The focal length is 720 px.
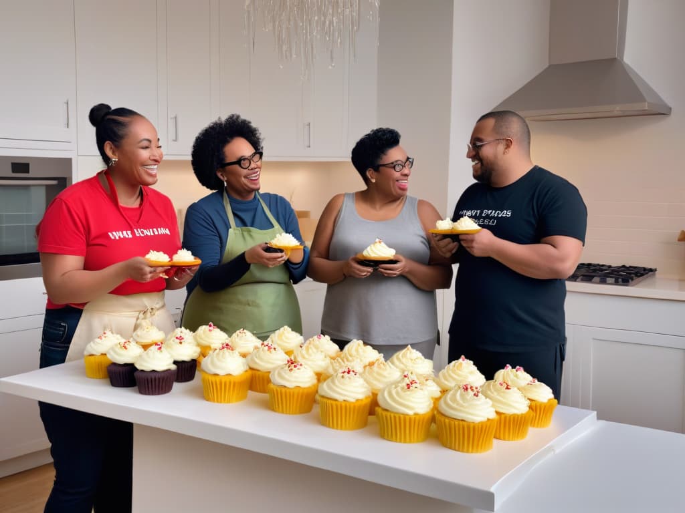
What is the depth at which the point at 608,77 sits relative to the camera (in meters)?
3.78

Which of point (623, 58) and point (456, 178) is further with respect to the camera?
point (456, 178)

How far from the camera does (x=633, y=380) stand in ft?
11.5

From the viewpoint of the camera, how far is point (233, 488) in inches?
65.7

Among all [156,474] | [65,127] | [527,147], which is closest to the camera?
[156,474]

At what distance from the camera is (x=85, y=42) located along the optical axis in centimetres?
348

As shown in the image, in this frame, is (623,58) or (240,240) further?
(623,58)

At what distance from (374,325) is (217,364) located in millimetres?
830

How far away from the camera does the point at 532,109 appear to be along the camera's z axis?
3963 millimetres

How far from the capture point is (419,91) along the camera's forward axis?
4.73m

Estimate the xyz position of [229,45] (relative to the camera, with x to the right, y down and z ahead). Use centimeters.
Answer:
(-66, -124, 422)

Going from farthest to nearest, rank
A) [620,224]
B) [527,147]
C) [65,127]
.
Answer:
[620,224], [65,127], [527,147]

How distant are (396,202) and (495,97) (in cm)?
219

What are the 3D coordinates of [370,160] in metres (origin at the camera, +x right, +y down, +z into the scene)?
(0.10, -0.33, 2.46)

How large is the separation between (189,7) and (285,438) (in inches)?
124

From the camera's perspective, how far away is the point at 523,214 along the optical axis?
2.22 metres

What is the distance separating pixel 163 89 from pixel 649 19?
2.66m

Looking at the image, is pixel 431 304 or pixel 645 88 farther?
pixel 645 88

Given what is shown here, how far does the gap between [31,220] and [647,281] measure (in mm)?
3045

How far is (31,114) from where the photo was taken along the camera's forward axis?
10.8 ft

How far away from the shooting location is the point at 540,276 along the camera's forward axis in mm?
2156

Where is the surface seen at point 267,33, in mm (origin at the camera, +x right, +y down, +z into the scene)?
(-458, -1373, 4406)

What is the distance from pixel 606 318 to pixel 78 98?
2796mm
